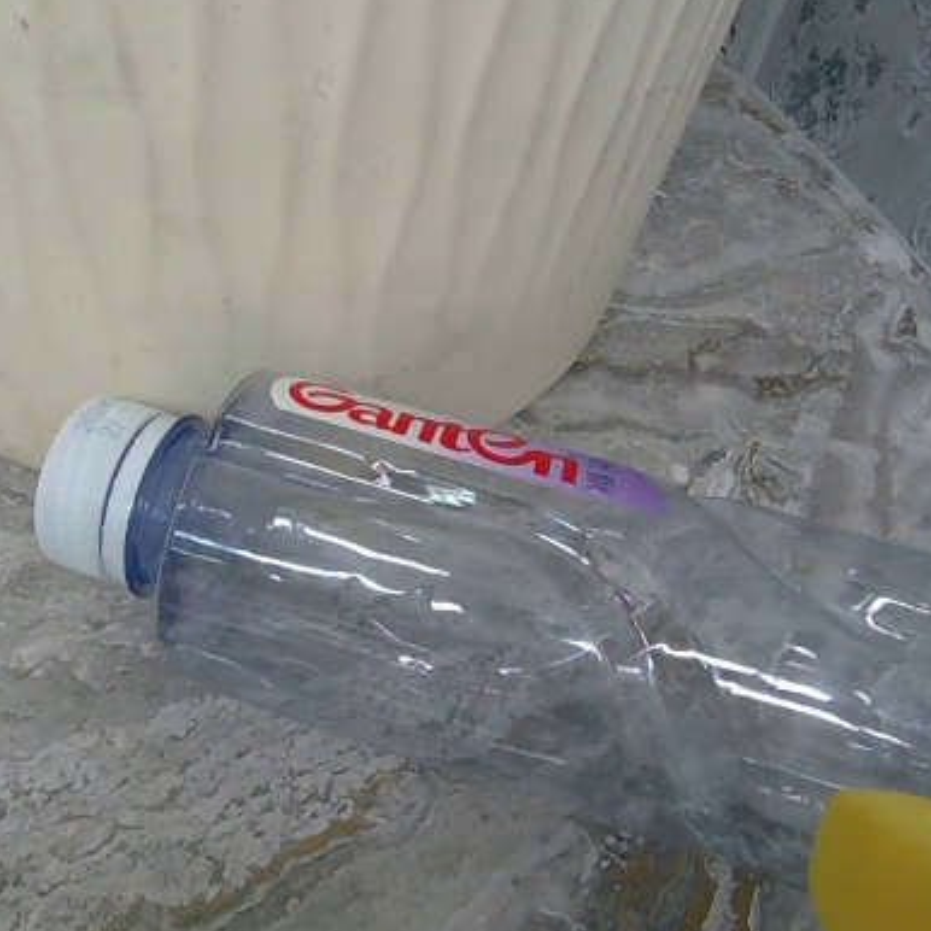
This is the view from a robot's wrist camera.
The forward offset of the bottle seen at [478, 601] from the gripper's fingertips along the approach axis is 5.8 centimeters.
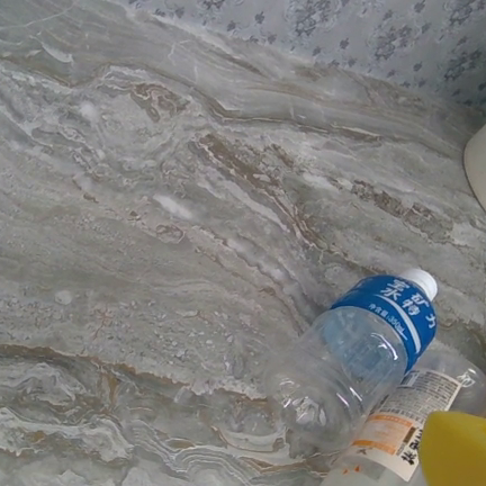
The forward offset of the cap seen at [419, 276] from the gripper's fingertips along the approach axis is 22.8 centimeters.
